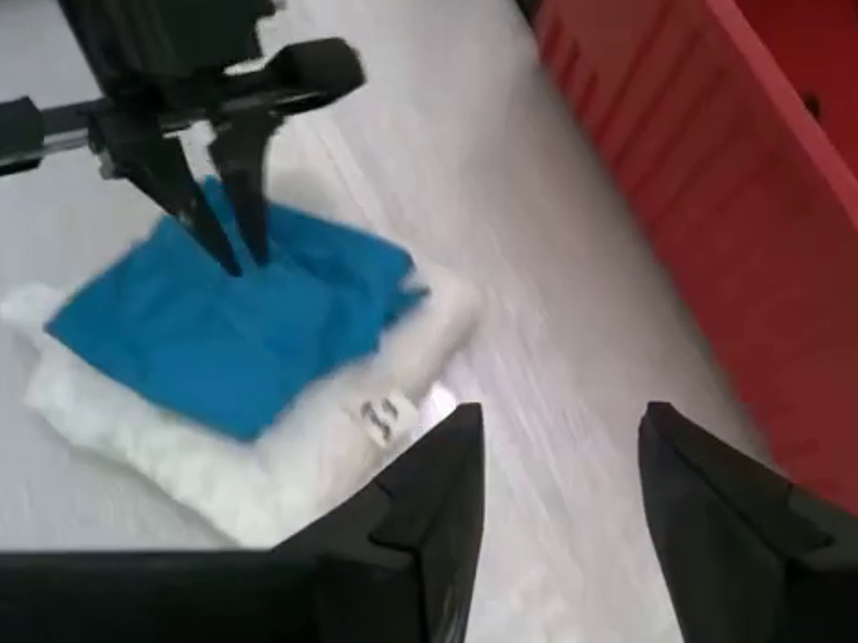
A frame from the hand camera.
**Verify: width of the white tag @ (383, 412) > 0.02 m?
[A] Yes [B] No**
A

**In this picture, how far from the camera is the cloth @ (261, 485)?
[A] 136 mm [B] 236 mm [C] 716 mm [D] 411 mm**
D

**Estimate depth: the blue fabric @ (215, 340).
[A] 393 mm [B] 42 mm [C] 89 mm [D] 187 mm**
A

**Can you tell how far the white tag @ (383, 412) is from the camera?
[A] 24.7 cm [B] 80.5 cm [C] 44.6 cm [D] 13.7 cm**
C

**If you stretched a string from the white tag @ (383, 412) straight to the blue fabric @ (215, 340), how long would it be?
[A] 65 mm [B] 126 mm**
B

